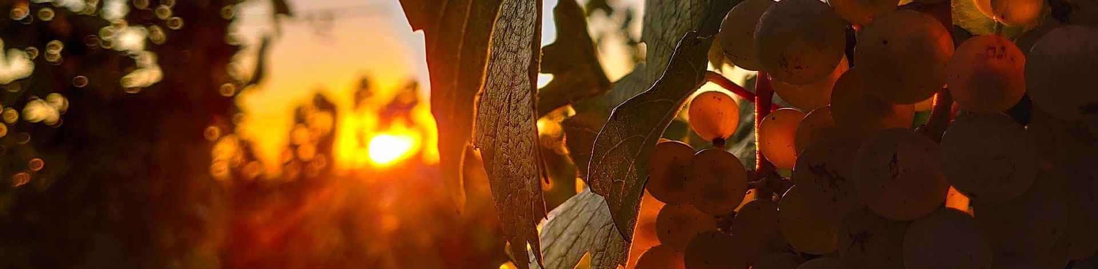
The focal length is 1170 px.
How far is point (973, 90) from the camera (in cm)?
18.0
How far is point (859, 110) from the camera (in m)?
0.199
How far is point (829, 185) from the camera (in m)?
0.200
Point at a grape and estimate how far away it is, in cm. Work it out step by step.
Pixel: (988, 157)
Endpoints: (942, 135), (1032, 178)
Size in pixels = √((1032 − 942)² + (178 − 135)²) = 100 px
Actual size ≈ 1.5 cm
Distance = focal length × actual size ÷ size in pixels = 1170 × 1.5 ÷ 100 = 17.6 cm
